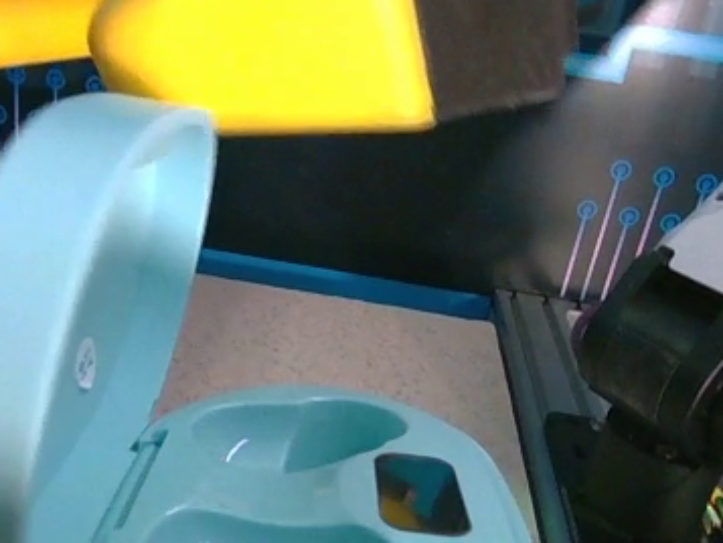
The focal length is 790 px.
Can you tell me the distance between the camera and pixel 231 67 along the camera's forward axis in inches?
3.59

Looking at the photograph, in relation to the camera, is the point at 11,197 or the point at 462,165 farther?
the point at 462,165

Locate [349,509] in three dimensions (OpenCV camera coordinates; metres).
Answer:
(-0.001, 0.021, 0.068)

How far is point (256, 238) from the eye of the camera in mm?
732

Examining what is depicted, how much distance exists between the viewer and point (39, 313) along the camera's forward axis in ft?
0.15

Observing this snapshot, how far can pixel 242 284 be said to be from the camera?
0.66 m

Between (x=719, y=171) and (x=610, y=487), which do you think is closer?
(x=610, y=487)

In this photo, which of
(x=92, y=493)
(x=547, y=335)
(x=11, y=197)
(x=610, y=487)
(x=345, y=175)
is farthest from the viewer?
(x=345, y=175)

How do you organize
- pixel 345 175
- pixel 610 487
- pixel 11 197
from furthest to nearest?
pixel 345 175
pixel 610 487
pixel 11 197

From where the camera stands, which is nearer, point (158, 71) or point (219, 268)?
point (158, 71)

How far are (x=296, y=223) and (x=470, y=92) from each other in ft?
2.06

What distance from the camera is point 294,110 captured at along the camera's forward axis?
0.311ft

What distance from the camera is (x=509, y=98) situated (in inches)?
4.32

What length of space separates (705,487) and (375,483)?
39.0cm

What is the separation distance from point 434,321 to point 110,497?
59.1cm

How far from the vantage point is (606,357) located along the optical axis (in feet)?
1.29

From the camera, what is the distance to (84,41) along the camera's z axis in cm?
17.5

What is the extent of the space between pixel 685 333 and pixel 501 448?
0.543 ft

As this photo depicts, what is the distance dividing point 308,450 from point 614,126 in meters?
0.64

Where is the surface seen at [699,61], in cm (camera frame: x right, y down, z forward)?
(26.9, -16.7, 65.5)

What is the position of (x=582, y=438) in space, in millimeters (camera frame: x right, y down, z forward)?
(140, 107, 510)

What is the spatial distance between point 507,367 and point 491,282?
14.4 cm

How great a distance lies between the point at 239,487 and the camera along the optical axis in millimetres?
71
